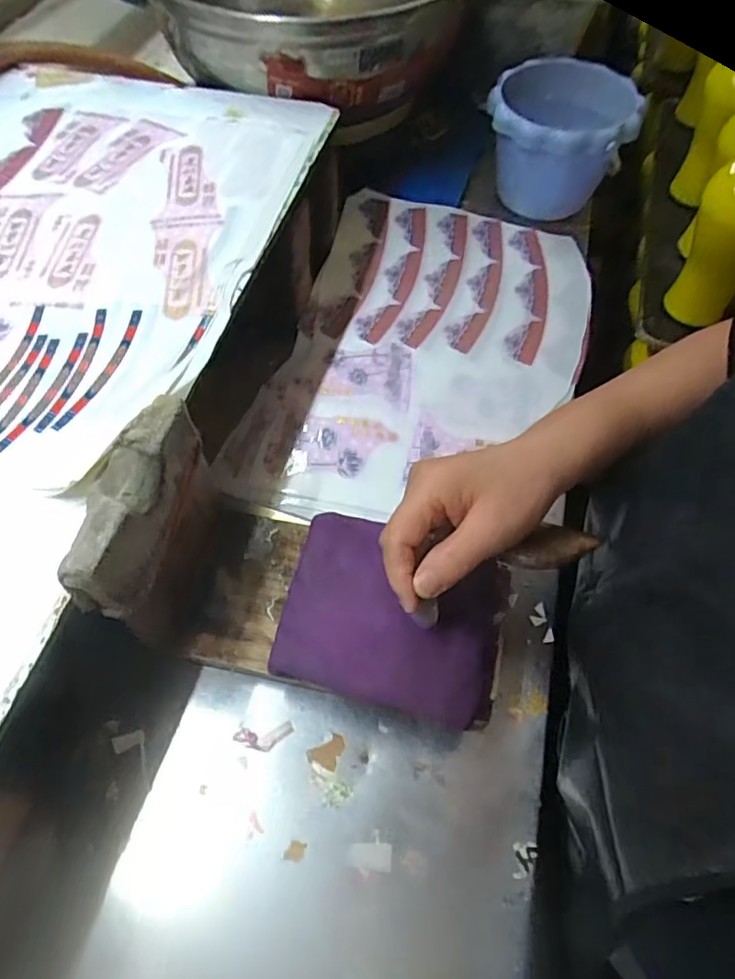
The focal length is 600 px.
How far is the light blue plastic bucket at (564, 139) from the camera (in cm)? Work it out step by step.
Endpoints: (562, 57), (562, 219)
Real size ≈ 18.3 cm
Apparent size = 219 − 57 = 162 px
Depth = focal length × real size ÷ apparent size = 600 × 18.3 ÷ 162 = 67.8 cm
